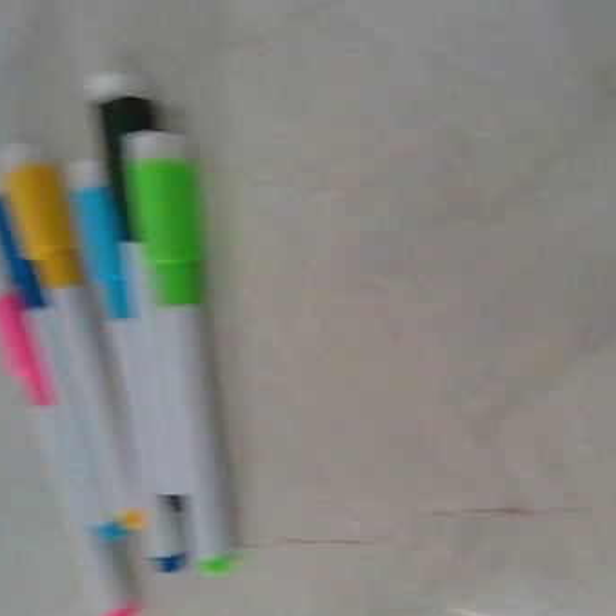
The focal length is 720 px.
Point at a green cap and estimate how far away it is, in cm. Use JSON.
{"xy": [160, 177], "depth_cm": 16.9}
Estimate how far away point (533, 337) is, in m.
0.14
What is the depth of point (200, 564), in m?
0.19
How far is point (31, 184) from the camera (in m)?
0.20
